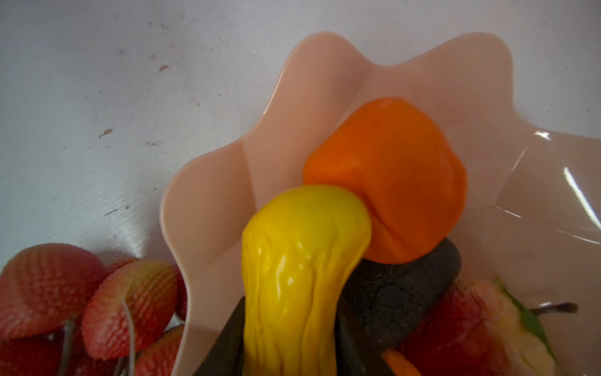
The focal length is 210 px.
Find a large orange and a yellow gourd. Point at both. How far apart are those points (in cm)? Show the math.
Large orange: pixel (390, 179), depth ~ 8.6 cm
Yellow gourd: pixel (293, 260), depth ~ 6.3 cm
Difference in the image plane ~ 4.6 cm
Depth difference = 8.6 - 6.3 = 2.3 cm
Total distance = sqrt(difference in the image plane**2 + depth difference**2) = sqrt(4.6**2 + 2.3**2) = 5.1 cm
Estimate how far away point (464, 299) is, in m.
0.115
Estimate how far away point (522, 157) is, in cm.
12.9
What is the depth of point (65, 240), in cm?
15.0
